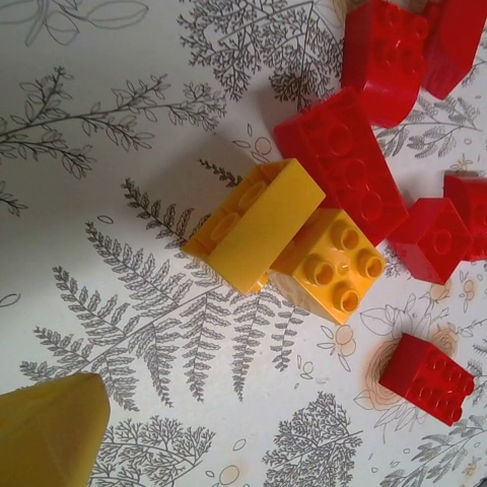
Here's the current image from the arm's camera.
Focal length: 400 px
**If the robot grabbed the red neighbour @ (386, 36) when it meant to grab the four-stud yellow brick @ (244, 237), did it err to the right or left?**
right

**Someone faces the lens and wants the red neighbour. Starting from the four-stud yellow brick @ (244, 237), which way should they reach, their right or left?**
left

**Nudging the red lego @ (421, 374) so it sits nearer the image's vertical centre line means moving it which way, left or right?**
left

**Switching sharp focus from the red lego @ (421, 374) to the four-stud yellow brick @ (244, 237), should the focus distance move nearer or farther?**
nearer

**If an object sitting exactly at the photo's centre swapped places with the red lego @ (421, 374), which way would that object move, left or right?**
right

